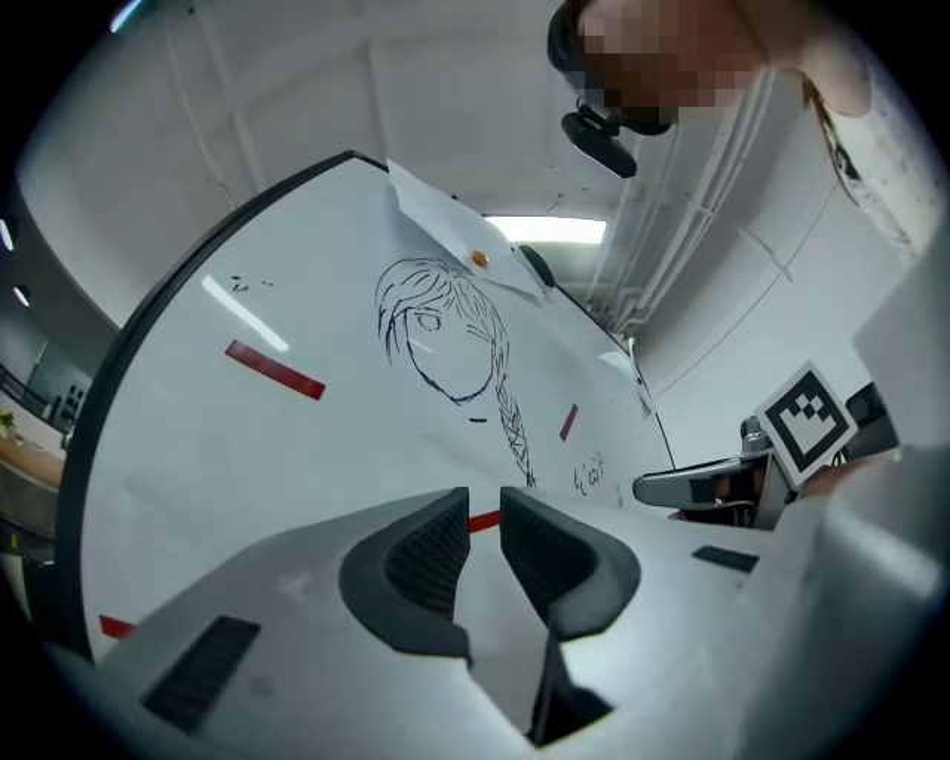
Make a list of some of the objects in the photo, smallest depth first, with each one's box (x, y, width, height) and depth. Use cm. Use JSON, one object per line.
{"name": "red tape strip", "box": [468, 511, 32, 23], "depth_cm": 14.1}
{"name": "white paper sheet", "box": [387, 160, 155, 138], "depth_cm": 31.7}
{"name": "white paper sheet", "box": [600, 350, 56, 64], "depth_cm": 67.7}
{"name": "fluorescent ceiling light", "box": [485, 217, 122, 28], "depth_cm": 141.9}

